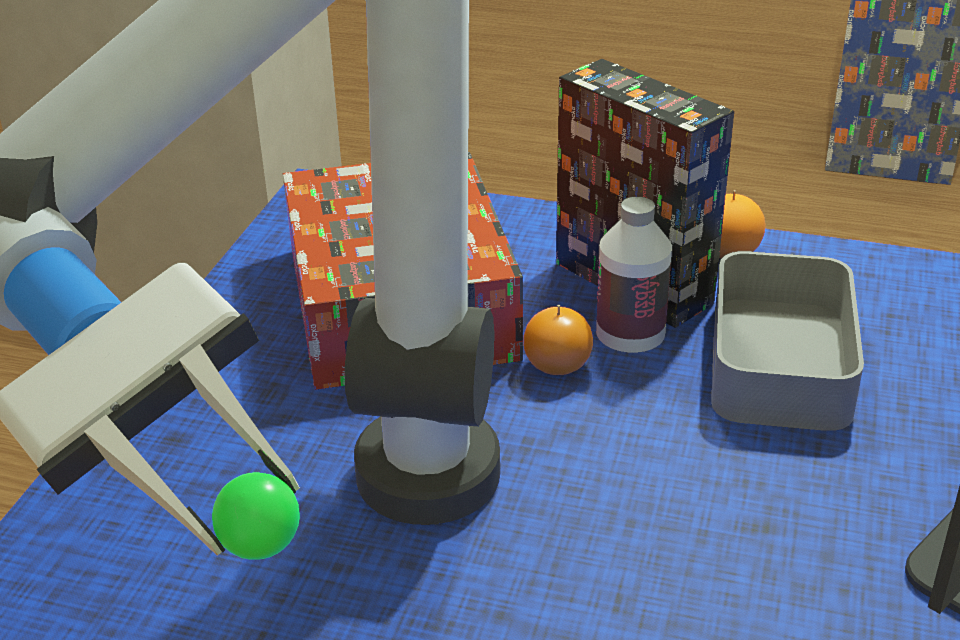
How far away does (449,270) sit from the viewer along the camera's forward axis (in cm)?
94.6

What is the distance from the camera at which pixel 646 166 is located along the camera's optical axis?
1186mm

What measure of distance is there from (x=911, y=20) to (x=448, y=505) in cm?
251.4

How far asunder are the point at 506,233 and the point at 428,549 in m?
0.48

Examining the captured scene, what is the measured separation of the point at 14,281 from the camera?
73.3cm

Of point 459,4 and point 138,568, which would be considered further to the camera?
point 138,568

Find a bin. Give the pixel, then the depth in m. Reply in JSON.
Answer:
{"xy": [786, 336], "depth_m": 1.229}

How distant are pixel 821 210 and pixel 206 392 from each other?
277.0 cm

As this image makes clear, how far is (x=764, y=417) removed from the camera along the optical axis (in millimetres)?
1123

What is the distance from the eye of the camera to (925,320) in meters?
1.25

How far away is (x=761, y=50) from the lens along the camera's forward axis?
4053 mm

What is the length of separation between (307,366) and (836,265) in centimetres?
51.4

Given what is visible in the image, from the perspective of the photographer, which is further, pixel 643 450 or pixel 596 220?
pixel 596 220

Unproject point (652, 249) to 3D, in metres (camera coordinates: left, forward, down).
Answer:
(-0.156, 1.164, -0.064)

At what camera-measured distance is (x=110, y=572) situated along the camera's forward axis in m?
1.00

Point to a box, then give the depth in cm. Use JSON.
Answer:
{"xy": [647, 159], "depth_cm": 118.1}

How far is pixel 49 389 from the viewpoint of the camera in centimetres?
68.7

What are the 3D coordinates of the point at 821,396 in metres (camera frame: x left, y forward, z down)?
(-0.292, 1.100, 0.065)
